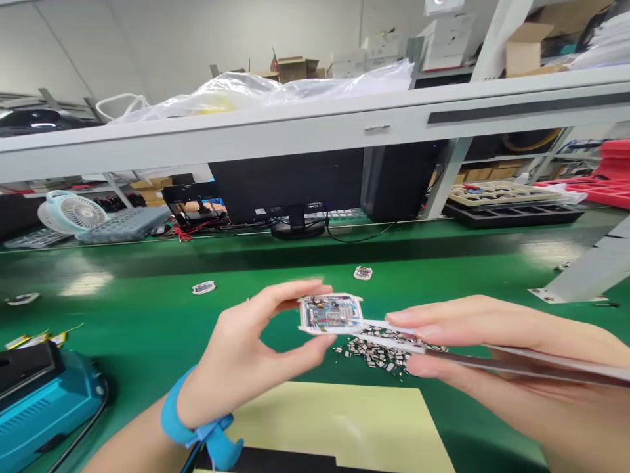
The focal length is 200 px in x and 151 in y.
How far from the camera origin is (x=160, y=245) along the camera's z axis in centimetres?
76.1

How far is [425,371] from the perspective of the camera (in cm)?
9.6

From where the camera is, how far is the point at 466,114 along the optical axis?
225 millimetres

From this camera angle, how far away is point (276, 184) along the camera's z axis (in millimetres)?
630

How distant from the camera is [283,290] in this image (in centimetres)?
13.5

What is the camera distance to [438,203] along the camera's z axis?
73.4cm

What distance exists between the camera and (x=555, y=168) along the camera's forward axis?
8.846ft

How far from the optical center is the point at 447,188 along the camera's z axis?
0.69 m

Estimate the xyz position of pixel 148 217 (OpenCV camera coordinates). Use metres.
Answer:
(-0.733, -0.111, 0.807)

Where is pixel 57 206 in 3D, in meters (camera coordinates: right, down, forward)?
(-0.951, -0.148, 0.634)

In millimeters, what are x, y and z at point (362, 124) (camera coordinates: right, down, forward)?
(45, -147, 216)

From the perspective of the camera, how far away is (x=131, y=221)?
30.66 inches
